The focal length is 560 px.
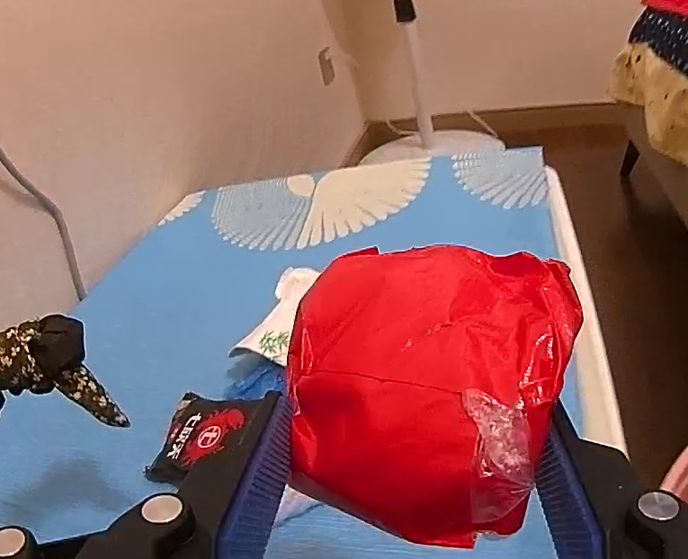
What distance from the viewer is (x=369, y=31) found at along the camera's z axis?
4.841 feet

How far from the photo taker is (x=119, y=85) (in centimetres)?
58.5

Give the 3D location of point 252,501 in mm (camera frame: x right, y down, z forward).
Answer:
(-16, 37, 88)

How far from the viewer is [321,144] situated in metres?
1.269

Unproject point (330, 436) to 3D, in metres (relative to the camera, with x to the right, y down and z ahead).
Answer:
(-0.003, 0.031, 0.108)

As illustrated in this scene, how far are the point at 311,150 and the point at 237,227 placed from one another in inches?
25.66

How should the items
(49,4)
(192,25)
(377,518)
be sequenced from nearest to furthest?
(377,518) < (49,4) < (192,25)

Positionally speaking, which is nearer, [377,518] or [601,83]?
[377,518]

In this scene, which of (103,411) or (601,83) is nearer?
(103,411)

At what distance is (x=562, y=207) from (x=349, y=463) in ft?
1.463

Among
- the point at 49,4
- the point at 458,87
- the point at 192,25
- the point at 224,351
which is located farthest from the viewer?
the point at 458,87

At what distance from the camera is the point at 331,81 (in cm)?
133.7

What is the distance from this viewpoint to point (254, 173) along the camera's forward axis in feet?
3.071

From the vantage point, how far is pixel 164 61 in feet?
2.211

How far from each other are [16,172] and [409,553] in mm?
441

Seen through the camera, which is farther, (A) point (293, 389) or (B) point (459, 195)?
(B) point (459, 195)

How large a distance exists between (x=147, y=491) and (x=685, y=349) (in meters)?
0.790

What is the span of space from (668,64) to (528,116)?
79.8 cm

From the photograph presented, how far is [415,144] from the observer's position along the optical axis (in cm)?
146.5

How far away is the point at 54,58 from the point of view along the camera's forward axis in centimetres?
48.0

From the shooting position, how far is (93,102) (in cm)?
54.4

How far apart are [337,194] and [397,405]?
20.37 inches

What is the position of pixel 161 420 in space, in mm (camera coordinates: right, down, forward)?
(-130, 98, 367)
